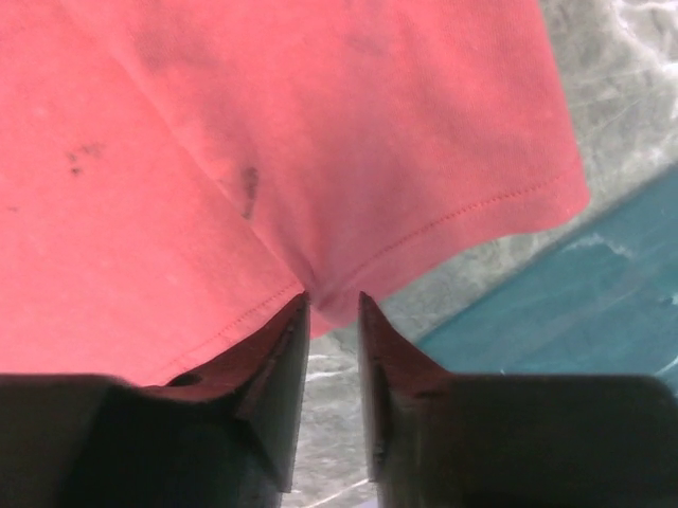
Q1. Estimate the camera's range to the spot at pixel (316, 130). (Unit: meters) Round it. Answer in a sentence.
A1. The spot at pixel (316, 130) appears at a camera distance of 0.13 m.

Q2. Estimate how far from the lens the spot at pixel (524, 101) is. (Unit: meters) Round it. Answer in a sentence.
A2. In this image, the depth of the spot at pixel (524, 101) is roughly 0.13 m.

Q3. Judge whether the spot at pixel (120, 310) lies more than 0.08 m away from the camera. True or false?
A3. true

